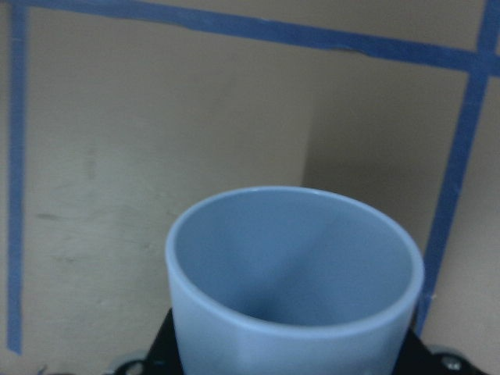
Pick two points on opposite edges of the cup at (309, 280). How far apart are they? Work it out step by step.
True span ≈ 8.5 cm
Opposite edges: (169, 280), (422, 280)
Span in pixels = 422 − 169 = 253 px
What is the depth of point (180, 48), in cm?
19.3
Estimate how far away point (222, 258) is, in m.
0.144
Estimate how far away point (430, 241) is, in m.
0.201
